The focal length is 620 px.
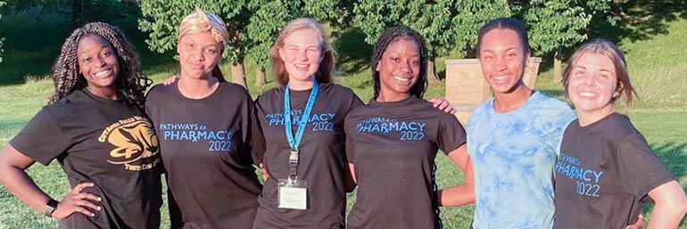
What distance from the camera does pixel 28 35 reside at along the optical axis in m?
35.2

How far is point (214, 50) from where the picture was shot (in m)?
3.35

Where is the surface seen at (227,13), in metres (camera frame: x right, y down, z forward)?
(-3.94, -3.41, 21.05)

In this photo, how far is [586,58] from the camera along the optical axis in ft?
8.94

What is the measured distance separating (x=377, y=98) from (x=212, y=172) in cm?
97

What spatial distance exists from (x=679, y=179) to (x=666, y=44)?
830 inches

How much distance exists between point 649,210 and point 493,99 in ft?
13.5

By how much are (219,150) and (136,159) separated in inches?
16.1

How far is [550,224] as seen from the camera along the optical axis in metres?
2.78

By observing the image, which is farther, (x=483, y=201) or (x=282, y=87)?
(x=282, y=87)

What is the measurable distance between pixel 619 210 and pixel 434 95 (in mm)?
19922

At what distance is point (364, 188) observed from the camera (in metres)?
3.11

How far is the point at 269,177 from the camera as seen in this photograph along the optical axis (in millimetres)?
3254

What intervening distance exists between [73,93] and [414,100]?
1736mm

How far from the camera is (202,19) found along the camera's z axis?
3342mm

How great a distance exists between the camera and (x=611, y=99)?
2695 mm

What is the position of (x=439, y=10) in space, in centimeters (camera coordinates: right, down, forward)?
(329, -358, 2134)

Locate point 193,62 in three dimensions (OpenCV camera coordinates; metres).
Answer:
(-0.79, -0.27, 3.28)

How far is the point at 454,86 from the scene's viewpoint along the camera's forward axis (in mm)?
13773
